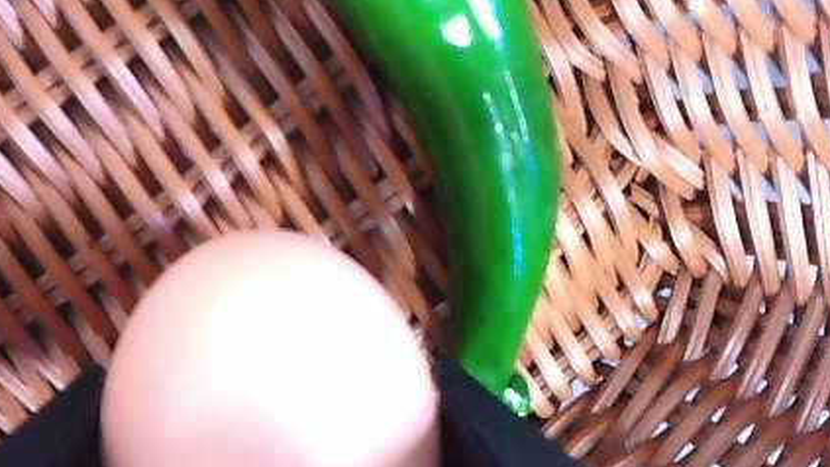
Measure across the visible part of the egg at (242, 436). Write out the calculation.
Real size ≈ 3.8 cm
Edge pixels: (103, 436), (436, 436)
Apparent size = 436 - 103 = 333 px
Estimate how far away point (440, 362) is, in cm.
12.5
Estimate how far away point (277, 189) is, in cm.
13.9
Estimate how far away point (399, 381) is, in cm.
10.0
